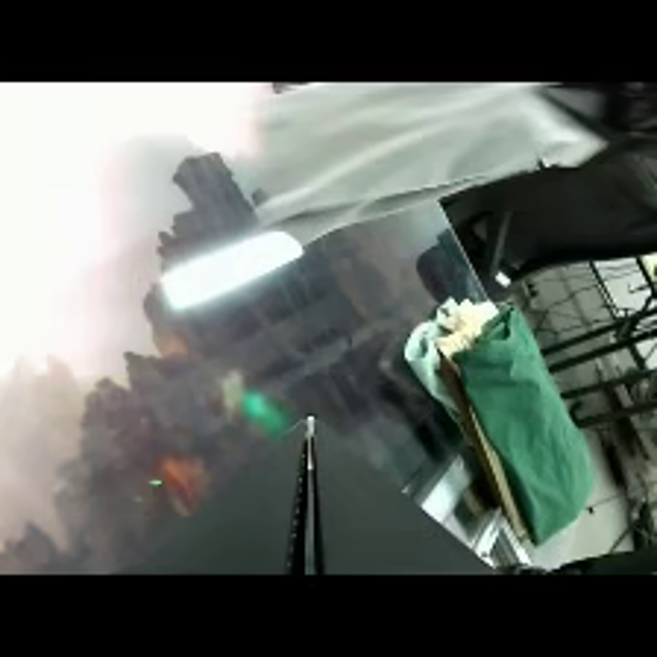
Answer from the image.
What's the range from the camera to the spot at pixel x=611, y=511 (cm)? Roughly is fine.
Measured from the camera, the spot at pixel x=611, y=511 is 326 cm away.
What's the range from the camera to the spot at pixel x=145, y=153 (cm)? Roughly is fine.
Measured from the camera, the spot at pixel x=145, y=153 is 73 cm away.
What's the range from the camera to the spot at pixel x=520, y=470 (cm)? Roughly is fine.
Measured from the camera, the spot at pixel x=520, y=470 is 98 cm away.
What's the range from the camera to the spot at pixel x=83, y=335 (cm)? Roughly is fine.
Measured from the camera, the spot at pixel x=83, y=335 is 59 cm away.
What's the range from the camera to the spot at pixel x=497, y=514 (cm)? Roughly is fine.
Measured from the camera, the spot at pixel x=497, y=514 is 99 cm away.
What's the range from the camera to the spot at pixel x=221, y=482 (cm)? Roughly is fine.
Measured from the camera, the spot at pixel x=221, y=482 is 65 cm away.
